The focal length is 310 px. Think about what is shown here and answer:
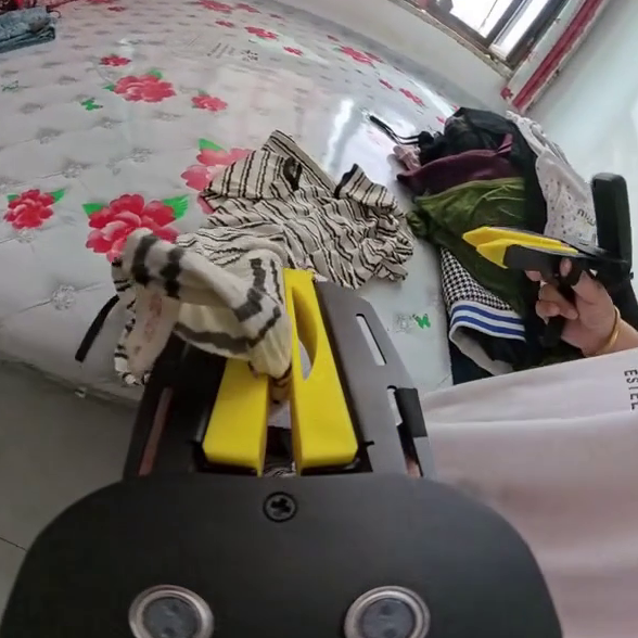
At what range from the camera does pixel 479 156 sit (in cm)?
56.5

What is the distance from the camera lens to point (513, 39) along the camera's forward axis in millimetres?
1256

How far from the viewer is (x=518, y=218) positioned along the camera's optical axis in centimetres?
50.6

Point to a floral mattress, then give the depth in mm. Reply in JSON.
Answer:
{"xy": [87, 143], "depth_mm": 345}

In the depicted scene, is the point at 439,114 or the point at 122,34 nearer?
the point at 122,34

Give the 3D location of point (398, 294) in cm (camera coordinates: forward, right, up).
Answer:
(49.7, 13.2, 3.8)

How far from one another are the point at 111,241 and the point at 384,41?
1983 mm

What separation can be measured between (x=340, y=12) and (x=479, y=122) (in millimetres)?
1378

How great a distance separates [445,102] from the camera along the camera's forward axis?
1388 millimetres

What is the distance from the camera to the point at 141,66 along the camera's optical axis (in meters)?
0.480

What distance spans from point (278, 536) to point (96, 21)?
51.36 inches

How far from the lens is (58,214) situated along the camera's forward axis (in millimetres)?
290

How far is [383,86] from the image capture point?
1.038 m

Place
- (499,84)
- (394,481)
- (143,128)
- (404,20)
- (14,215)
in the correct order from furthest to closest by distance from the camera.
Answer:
(499,84)
(404,20)
(143,128)
(14,215)
(394,481)

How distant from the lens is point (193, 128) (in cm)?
45.9

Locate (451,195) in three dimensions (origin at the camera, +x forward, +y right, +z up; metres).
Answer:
(0.571, 0.284, 0.245)

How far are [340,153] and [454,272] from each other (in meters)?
0.359
